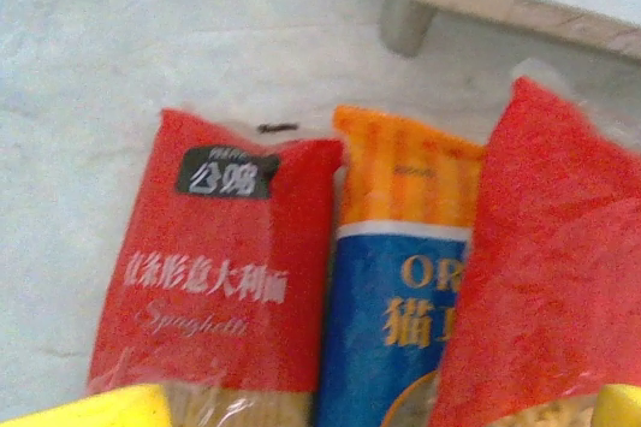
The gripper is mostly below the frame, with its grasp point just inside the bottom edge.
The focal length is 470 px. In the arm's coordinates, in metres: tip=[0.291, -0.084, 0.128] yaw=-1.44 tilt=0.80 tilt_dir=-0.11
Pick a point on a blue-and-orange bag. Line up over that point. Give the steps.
Blue-and-orange bag: pixel (385, 340)
Spot straight below the gripper: (327, 400)
Gap right in the picture: about 0.019 m
Gap up in the picture: about 0.020 m
Picture right, in the arm's axes = (cos(yaw), sin(yaw)) = (cos(-1.44), sin(-1.44)) = (0.130, -0.991)
Picture up, in the arm's axes = (-sin(yaw), cos(yaw)) = (0.991, 0.130)
Move = gap right * picture right + gap up * picture up = 0.019 * (0.130, -0.991) + 0.020 * (0.991, 0.130) = (0.022, -0.016) m
Target = tip + move = (0.291, -0.084) + (0.022, -0.016) = (0.313, -0.100) m
Length of the move = sqrt(0.022^2 + (-0.016)^2) = 0.027 m
Lined up before the move (within 0.02 m)? 0.027 >= 0.02, so no
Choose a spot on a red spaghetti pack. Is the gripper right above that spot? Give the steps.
Red spaghetti pack: pixel (218, 291)
Spot straight below the gripper: (327, 400)
Gap right in the picture: about -0.039 m
Gap up in the picture: about 0.035 m
Picture right, in the arm's axes = (cos(yaw), sin(yaw)) = (cos(-1.44), sin(-1.44)) = (0.130, -0.991)
Picture up, in the arm's axes = (-sin(yaw), cos(yaw)) = (0.991, 0.130)
Move = gap right * picture right + gap up * picture up = -0.039 * (0.130, -0.991) + 0.035 * (0.991, 0.130) = (0.030, 0.043) m
Target = tip + move = (0.291, -0.084) + (0.030, 0.043) = (0.321, -0.041) m
Length of the move = sqrt(0.030^2 + 0.043^2) = 0.052 m
Lined up (within 0.02 m)? 0.052 >= 0.02, so no
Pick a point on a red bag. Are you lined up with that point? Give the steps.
Red bag: pixel (589, 280)
Spot straight below the gripper: (327, 400)
Gap right in the picture: about 0.066 m
Gap up in the picture: about 0.032 m
Picture right, in the arm's axes = (cos(yaw), sin(yaw)) = (cos(-1.44), sin(-1.44)) = (0.130, -0.991)
Picture up, in the arm's axes = (-sin(yaw), cos(yaw)) = (0.991, 0.130)
Move = gap right * picture right + gap up * picture up = 0.066 * (0.130, -0.991) + 0.032 * (0.991, 0.130) = (0.040, -0.061) m
Target = tip + move = (0.291, -0.084) + (0.040, -0.061) = (0.331, -0.145) m
Length of the move = sqrt(0.040^2 + (-0.061)^2) = 0.073 m
Lined up (within 0.02 m)? 0.073 >= 0.02, so no
